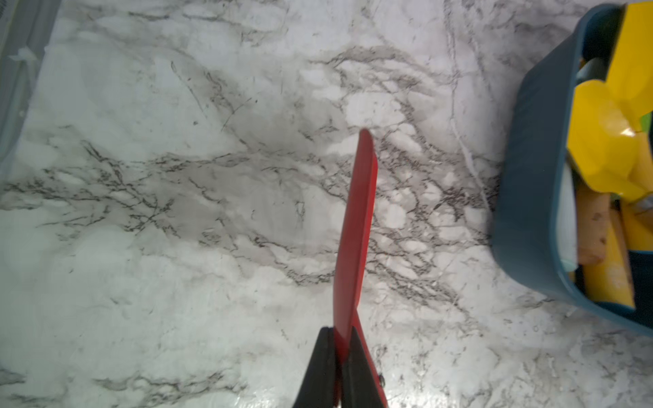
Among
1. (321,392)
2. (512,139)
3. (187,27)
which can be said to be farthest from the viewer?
(512,139)

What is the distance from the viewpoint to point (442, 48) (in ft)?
0.758

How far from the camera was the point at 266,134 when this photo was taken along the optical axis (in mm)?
190

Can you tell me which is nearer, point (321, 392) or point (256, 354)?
point (321, 392)

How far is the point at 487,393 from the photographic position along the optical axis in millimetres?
198

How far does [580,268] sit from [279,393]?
0.904 feet

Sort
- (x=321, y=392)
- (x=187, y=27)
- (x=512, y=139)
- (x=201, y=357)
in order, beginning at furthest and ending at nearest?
(x=512, y=139)
(x=187, y=27)
(x=201, y=357)
(x=321, y=392)

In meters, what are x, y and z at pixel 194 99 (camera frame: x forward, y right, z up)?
(0.183, -0.112, 0.081)

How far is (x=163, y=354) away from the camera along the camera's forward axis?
0.527 ft

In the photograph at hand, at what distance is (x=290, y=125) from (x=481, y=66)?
0.680 ft

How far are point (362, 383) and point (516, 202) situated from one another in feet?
0.647

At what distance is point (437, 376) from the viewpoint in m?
0.192

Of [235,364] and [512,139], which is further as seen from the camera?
[512,139]

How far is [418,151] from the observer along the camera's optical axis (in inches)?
8.40

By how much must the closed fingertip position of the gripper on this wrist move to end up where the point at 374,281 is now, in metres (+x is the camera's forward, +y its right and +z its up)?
(0.097, 0.034, -0.007)

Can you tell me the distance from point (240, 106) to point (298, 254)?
0.123 metres

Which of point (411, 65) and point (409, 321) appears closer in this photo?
point (409, 321)

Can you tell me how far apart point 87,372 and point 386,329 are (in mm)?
212

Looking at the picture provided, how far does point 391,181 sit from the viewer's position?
20.5 cm

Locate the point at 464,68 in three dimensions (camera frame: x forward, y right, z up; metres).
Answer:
(0.233, 0.133, 0.133)

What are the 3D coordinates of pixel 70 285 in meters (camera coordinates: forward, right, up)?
(0.156, -0.179, -0.049)

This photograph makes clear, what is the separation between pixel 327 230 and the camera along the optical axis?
0.190 m

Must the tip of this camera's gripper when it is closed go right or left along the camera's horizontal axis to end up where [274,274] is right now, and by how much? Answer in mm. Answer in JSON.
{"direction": "left", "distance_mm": 46}

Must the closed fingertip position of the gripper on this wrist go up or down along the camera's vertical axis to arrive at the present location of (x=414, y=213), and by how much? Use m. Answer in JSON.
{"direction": "up", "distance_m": 0.046}

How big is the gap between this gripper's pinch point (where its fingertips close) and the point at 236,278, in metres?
0.108

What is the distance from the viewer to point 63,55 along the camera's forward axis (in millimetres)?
170

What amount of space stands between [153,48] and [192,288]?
17.9cm
